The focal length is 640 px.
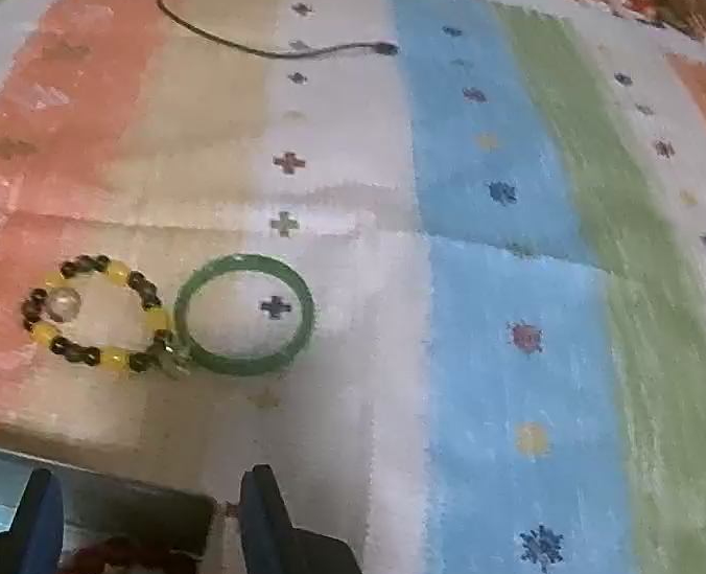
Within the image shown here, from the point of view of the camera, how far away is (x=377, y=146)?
43.6cm

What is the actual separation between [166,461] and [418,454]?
0.381ft

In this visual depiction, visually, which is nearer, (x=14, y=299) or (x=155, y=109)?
(x=14, y=299)

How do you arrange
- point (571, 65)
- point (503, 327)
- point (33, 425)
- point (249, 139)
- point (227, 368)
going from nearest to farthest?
point (33, 425), point (227, 368), point (503, 327), point (249, 139), point (571, 65)

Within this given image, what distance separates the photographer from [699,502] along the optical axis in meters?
0.305

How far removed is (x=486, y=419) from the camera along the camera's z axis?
0.313 meters

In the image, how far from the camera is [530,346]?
0.346 meters

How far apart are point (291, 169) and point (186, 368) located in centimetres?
15.9

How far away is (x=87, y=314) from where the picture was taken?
31.3 cm

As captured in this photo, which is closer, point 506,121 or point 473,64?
point 506,121

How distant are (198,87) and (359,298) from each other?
0.223m

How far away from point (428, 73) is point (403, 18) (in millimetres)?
102

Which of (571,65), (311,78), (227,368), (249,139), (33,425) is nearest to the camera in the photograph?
(33,425)

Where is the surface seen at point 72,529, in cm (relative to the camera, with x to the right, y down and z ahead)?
(-11.1, 10.0, 23.1)

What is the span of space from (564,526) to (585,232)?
0.671 feet

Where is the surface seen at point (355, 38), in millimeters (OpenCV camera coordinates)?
(12, -215, 536)

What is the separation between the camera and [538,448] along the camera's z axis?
308 mm

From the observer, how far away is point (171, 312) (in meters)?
0.323

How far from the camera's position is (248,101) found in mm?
453

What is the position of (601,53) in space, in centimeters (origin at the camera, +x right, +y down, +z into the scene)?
(27.9, -24.3, 62.2)

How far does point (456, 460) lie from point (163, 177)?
24.3 centimetres

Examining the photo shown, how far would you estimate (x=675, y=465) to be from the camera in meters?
0.317

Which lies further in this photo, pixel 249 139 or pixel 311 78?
pixel 311 78
